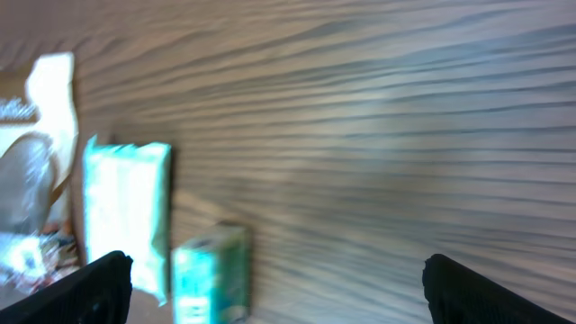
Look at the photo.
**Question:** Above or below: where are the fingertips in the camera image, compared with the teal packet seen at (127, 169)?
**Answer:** Below.

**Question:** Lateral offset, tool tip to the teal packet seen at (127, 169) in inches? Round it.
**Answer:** 5 to the left

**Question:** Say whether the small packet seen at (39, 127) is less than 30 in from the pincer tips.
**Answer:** Yes.

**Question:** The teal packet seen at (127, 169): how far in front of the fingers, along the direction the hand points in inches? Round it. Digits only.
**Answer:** 5

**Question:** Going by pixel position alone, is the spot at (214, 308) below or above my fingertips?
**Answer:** Below.

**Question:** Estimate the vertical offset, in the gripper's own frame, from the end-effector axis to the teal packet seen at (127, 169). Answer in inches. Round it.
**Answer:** 1 down

